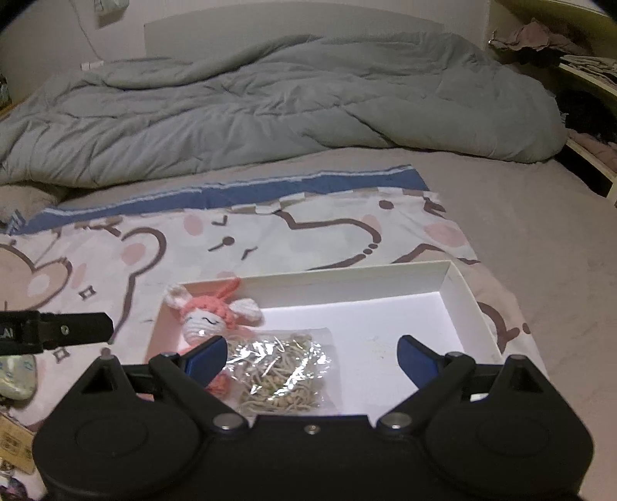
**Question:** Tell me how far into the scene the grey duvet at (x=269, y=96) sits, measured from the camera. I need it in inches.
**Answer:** 22.9 in.

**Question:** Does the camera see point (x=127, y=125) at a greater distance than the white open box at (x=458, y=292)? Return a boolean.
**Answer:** True

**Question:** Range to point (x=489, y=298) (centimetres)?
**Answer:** 28.8 cm.

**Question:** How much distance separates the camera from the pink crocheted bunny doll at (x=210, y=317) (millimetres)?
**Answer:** 250 mm.

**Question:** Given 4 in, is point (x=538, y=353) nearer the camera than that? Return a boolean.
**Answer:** False

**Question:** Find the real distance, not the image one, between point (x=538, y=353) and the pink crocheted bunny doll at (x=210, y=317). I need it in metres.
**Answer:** 0.340 m.

